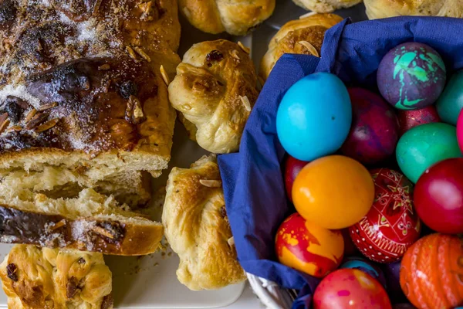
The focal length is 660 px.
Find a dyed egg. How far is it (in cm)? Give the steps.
Location: (387, 219)
Edges: (379, 262), (397, 171)
Span in the image = sqrt((397 - 379)**2 + (262 - 171)**2) = 93 px
True span ~ 5.7 cm
Distance from the camera = focal length * true span / span in the image = 660 * 5.7 / 93 = 40.5 cm
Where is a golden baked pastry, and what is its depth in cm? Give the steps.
Location: (201, 228)
Edges: (191, 164), (211, 288)
Span in the image = sqrt((211 - 191)**2 + (288 - 164)**2) = 126 px
True span ~ 8.7 cm
Distance from the camera = focal length * true span / span in the image = 660 * 8.7 / 126 = 45.6 cm
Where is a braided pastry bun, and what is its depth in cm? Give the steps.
Location: (215, 93)
Edges: (214, 41), (215, 152)
Span in the image = sqrt((215 - 214)**2 + (152 - 41)**2) = 111 px
True span ~ 8.1 cm
Distance from the camera = focal length * true span / span in the image = 660 * 8.1 / 111 = 48.2 cm
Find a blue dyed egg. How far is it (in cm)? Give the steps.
Location: (314, 117)
Edges: (297, 158), (332, 74)
Span in the image = sqrt((332 - 297)**2 + (158 - 74)**2) = 91 px
True span ~ 5.6 cm
Distance from the camera = focal length * true span / span in the image = 660 * 5.6 / 91 = 40.6 cm
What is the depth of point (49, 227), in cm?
45.2
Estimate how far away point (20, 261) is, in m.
0.47
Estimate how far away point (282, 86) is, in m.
0.44
